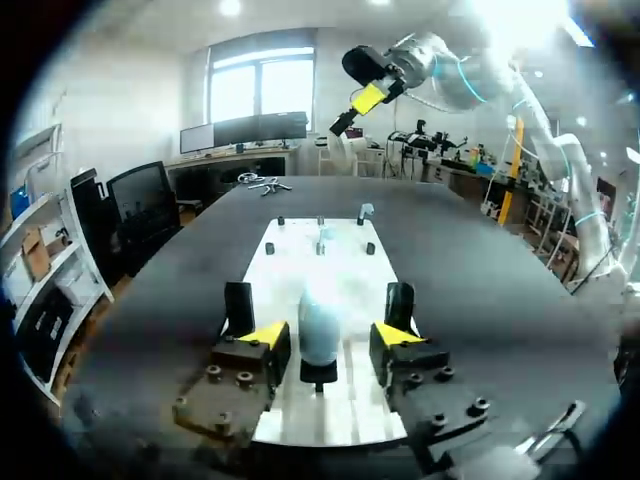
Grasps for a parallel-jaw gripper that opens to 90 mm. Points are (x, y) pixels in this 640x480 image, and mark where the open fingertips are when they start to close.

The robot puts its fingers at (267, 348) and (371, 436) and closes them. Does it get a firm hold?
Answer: No

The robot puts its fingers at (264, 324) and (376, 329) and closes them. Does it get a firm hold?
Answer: Yes

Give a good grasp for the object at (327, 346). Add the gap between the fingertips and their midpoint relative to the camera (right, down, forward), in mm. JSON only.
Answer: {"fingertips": [[280, 341], [358, 343]], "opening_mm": 44, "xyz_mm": [-6, 55, 108]}

